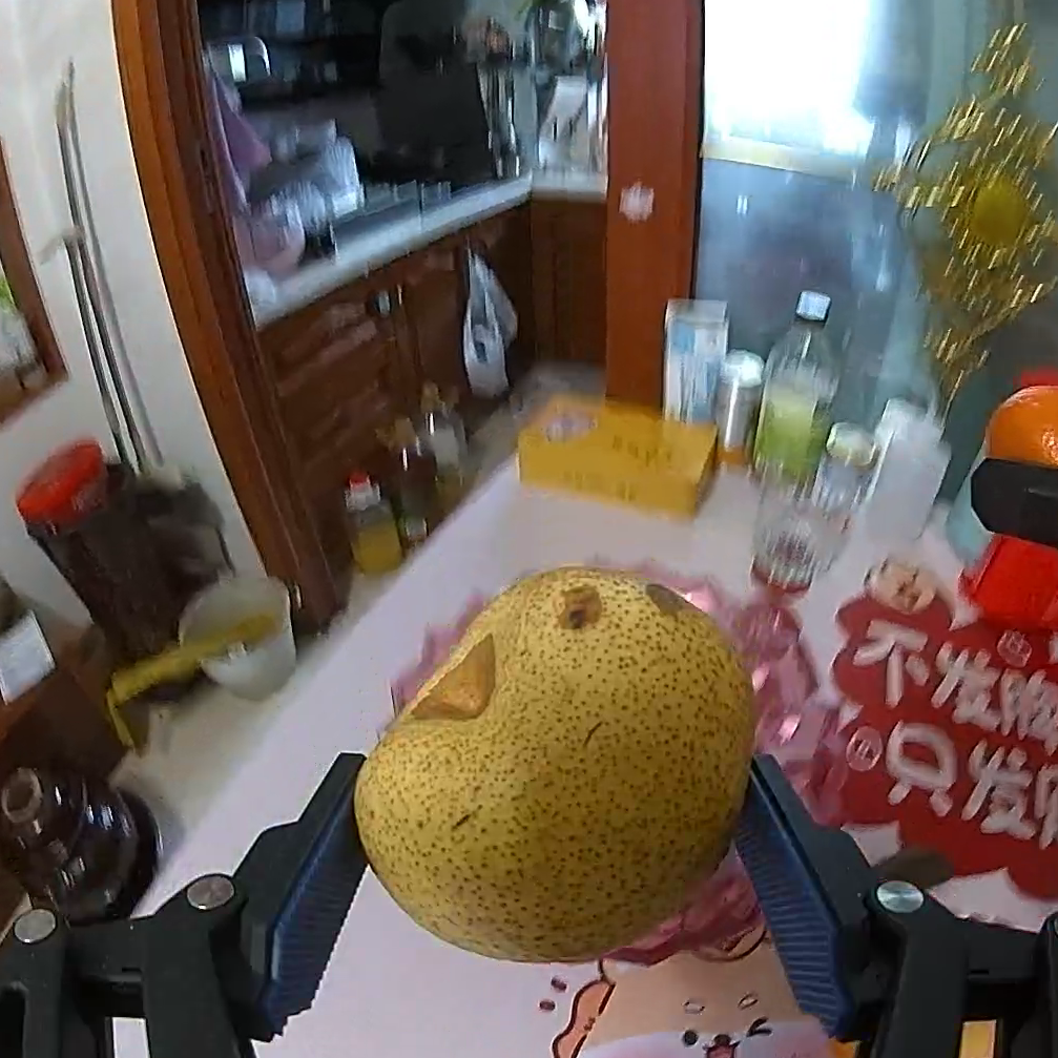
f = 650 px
Q1. Before the grasp: does the yellow pear at column 553, row 796 fit within a 2 cm grip aperture?
[A] Yes [B] No
A1. B

